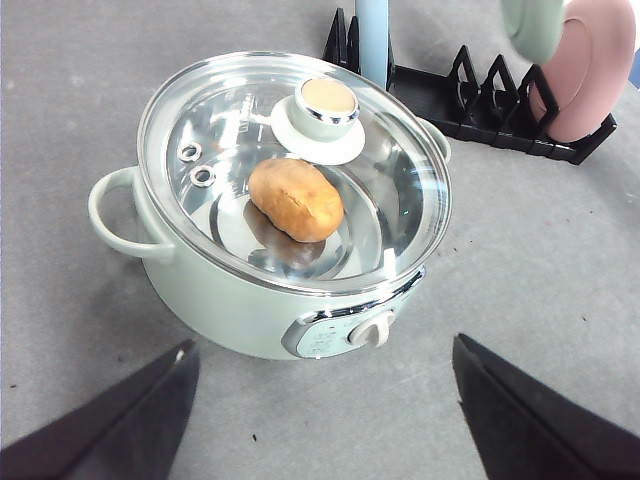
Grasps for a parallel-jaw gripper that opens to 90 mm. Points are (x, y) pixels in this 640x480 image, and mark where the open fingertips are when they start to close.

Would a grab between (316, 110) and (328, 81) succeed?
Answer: Yes

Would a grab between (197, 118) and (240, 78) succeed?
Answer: No

